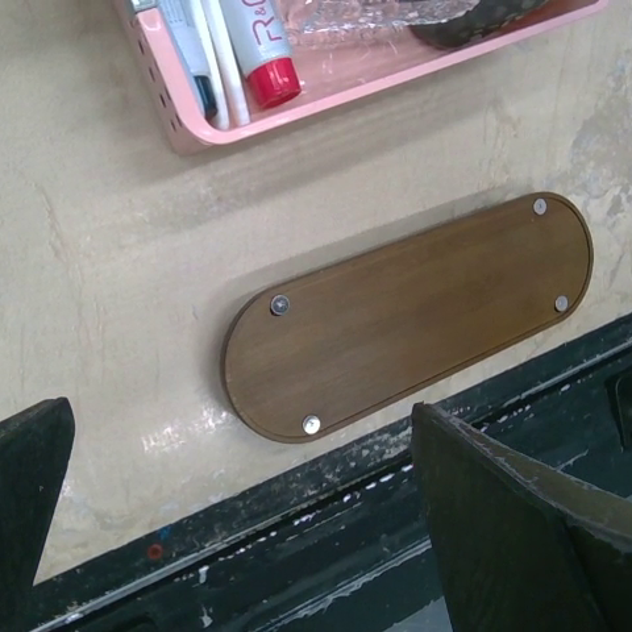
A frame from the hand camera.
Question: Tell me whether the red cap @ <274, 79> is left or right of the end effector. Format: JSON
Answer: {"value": "right"}

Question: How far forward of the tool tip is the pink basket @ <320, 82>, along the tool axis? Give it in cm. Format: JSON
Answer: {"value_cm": 28.2}

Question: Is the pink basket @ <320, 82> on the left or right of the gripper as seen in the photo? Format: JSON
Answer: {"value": "right"}

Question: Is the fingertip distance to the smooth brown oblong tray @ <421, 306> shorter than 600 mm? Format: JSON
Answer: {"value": true}

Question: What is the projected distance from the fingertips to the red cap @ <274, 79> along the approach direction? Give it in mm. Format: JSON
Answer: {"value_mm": 237}

